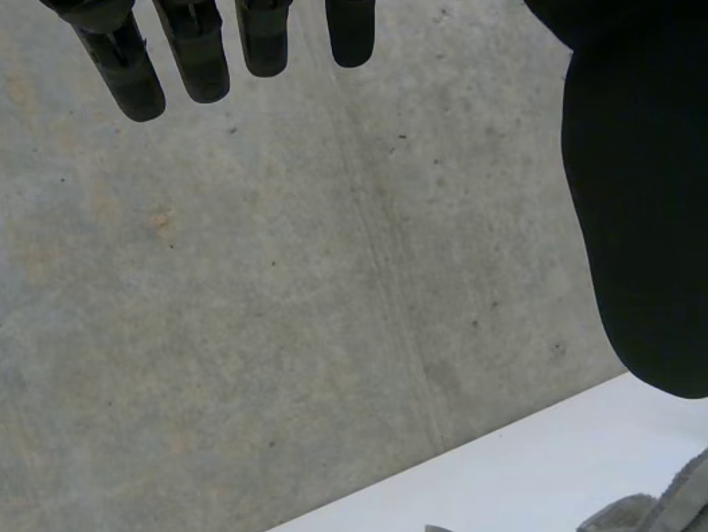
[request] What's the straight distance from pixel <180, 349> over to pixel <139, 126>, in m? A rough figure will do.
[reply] Approx. 0.27 m
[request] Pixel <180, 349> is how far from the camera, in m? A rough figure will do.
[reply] Approx. 0.64 m
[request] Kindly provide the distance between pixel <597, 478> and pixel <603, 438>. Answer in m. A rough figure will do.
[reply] Approx. 0.08 m
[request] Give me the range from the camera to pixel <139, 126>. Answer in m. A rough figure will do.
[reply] Approx. 0.62 m
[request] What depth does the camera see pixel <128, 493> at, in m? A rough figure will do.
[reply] Approx. 0.63 m
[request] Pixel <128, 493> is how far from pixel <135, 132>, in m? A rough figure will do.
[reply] Approx. 0.43 m
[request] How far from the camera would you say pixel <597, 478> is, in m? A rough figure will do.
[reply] Approx. 0.56 m
